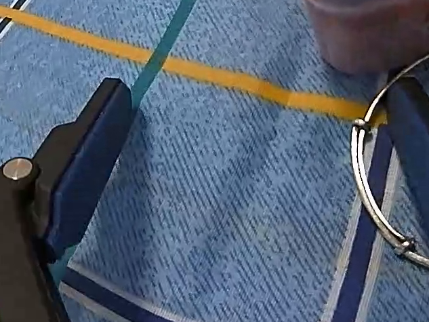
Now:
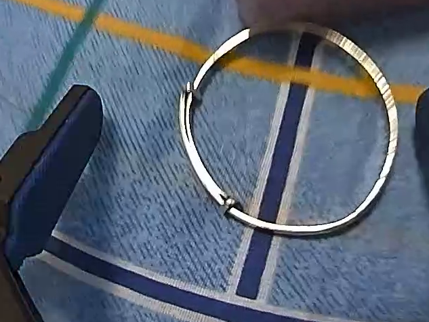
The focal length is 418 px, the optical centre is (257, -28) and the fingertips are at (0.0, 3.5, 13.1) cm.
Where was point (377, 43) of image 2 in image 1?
out of view
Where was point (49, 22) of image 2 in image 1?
[113, 65]
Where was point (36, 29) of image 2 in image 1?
[98, 72]
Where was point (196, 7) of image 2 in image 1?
[273, 45]
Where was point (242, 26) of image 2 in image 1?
[325, 65]
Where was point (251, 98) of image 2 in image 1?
[338, 142]
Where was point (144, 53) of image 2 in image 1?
[218, 95]
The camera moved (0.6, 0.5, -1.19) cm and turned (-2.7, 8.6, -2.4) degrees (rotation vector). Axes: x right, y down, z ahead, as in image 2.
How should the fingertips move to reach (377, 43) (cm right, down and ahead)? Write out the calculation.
In image 1: out of view, so can't triangulate
Depth ≈ 13.8 cm
Right of the camera = (x - centre x) · depth / focal length = (377 - 257) · 13.8 / 418 = 4.0 cm
Down from the camera = (y - centre y) · depth / focal length = (43 - (-28)) · 13.8 / 418 = 2.3 cm
Offset = (right, down, depth) - fingertips = (4.0, 2.3, 13.8) - (0.0, 3.5, 13.1) = (4.0, -1.2, 0.7) cm
Between the fingers? maybe
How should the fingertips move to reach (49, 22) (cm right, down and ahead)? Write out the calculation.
In image 1: (113, 65)
Lens distortion: noticeable, but triangulation still works here
With the camera's turn undone = (113, 65) rotated by (2.7, -8.6, 2.4) degrees = (36, 42)
Shift in y = 42 - 22 = 20 px
Pixels from centre = 42 - (-28) = 70 px
Depth = (focal length · move down - pixels from centre · move ahead) / shift = (418 · 0.5 - 70 · (-1.19)) / 20 = (209 - (-83.3)) / 20 = 292.3 / 20 = 14.6 cm
Right of the camera ≈ -8.0 cm
Down from the camera ≈ 1.9 cm
Offset = (right, down, depth) - fingertips = (-8.0, 1.9, 14.6) - (0.0, 3.5, 13.1) = (-8.0, -1.6, 1.5) cm
Between the fingers? no
